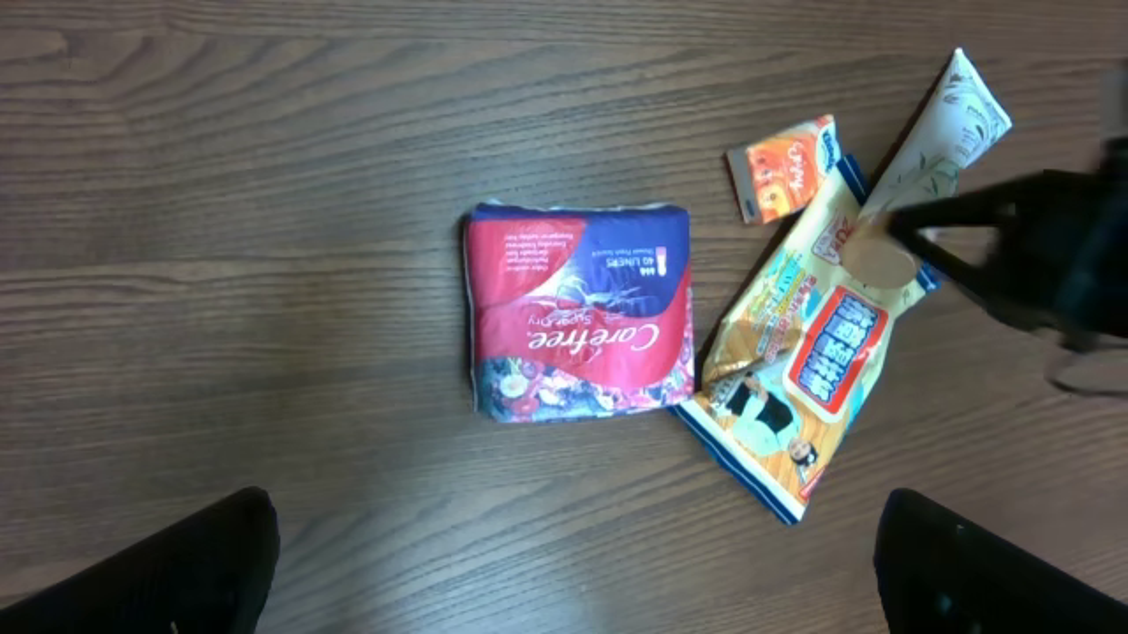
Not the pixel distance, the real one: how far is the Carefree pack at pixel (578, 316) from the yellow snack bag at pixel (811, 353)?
0.178 m

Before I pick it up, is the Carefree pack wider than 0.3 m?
No

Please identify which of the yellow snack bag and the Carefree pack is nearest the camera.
The Carefree pack

